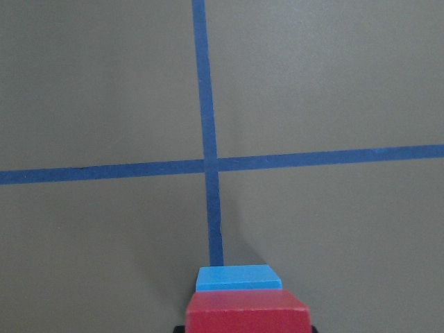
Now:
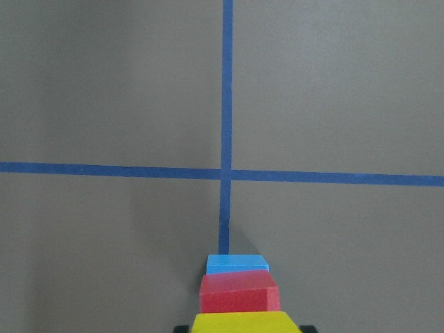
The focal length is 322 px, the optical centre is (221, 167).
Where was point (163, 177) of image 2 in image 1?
[131, 177]
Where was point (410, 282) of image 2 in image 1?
out of view
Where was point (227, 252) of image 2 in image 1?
[221, 264]
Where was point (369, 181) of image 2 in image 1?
[392, 156]
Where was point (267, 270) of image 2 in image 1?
[277, 287]
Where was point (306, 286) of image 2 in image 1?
[327, 297]
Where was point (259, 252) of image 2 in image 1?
[263, 260]
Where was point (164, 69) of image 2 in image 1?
[120, 40]
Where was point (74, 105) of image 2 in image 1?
[9, 94]
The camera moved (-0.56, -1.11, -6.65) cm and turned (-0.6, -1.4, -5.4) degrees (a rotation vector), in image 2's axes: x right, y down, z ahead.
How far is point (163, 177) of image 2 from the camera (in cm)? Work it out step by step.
Same point in image 1: (131, 177)
Lens distortion: small
With the camera's turn undone = (131, 177) rotated by (0.6, 1.4, 5.4) degrees = (139, 165)
Parallax in x = 139 - 163 = -24 px
Pixels from centre = 139 - 221 = -82 px
Depth = (focal length · move right - pixels from centre · move ahead) / parallax = (322 · (-0.56) - (-82) · (-6.65)) / (-24) = (-180.32 - 545.3) / (-24) = -725.62 / (-24) = 30.2 cm
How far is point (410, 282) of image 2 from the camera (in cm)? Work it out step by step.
Same point in image 1: out of view, so can't triangulate
Estimated depth ≈ 29.4 cm
